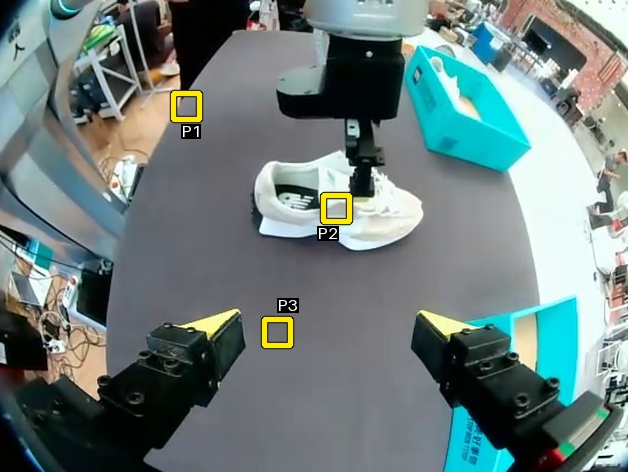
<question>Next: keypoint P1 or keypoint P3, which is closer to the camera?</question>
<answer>Pretty sure it's keypoint P3.</answer>
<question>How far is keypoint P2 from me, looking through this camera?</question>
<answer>31.4cm or so.</answer>
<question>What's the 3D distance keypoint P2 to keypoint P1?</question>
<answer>Estimated: 49.4cm.</answer>
